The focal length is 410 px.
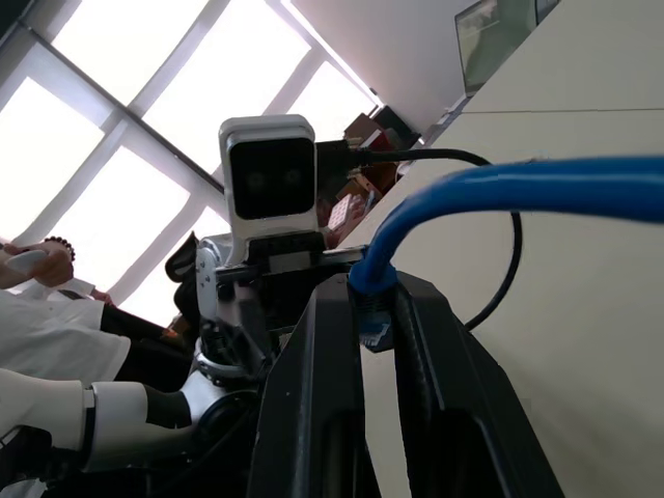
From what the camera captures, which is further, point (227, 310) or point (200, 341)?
point (200, 341)

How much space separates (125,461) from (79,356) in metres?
0.87

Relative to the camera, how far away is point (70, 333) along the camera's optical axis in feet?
3.42

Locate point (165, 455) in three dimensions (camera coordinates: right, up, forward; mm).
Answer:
(-132, -170, 332)

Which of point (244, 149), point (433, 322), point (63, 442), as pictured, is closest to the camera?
point (433, 322)

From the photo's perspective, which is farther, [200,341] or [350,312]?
[200,341]

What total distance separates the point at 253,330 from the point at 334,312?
4.55 inches

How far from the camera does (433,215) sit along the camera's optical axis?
0.07 m

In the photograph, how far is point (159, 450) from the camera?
32.8 cm

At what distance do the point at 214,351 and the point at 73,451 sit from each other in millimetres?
119

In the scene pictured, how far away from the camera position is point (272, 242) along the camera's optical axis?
20.6 centimetres

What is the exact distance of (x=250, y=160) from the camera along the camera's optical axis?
0.630 feet

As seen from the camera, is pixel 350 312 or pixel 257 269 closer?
pixel 350 312

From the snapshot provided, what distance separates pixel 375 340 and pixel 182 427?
303 mm

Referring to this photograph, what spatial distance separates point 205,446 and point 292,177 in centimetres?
26.3

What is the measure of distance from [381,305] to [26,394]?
0.31 m

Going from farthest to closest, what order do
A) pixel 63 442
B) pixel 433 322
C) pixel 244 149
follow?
pixel 63 442 → pixel 244 149 → pixel 433 322

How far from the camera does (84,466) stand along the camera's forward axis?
0.29 m

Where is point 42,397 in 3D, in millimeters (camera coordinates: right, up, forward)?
(-206, -107, 291)

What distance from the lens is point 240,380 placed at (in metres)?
0.35

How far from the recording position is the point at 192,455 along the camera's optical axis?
1.127ft

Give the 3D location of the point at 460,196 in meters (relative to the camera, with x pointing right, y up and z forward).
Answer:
(0.020, 0.008, 0.062)

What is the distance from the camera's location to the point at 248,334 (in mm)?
182
